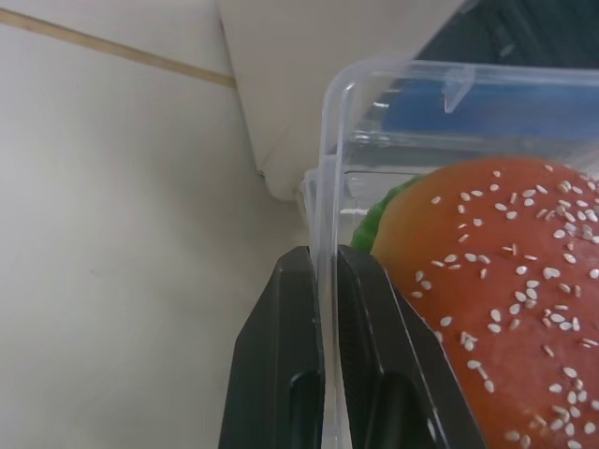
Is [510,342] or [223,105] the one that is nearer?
[510,342]

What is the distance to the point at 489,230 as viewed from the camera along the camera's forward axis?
86mm

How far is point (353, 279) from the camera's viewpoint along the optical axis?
7.5 cm

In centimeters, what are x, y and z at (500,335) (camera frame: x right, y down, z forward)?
(4.1, 2.2, 7.4)

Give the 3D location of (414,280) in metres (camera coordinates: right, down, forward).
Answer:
(0.026, 0.012, 0.085)

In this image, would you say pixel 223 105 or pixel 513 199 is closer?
pixel 513 199

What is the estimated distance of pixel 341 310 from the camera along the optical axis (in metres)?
0.080

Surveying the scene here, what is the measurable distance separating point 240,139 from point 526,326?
175mm

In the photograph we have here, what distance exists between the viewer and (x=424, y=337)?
0.207 feet

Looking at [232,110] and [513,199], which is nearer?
[513,199]

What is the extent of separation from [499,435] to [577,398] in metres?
0.016

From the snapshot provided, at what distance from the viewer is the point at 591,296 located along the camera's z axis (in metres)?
0.077

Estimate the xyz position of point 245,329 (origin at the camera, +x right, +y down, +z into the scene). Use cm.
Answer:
(-1.0, 1.9, 6.6)

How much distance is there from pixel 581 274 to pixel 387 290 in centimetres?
4.6

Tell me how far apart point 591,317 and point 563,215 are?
0.025m

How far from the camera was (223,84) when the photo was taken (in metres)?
0.225

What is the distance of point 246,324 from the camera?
68 mm

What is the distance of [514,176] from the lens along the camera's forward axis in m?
0.095

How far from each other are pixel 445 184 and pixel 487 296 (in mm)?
32

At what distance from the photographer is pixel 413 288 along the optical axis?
84 millimetres

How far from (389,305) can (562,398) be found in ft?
0.121
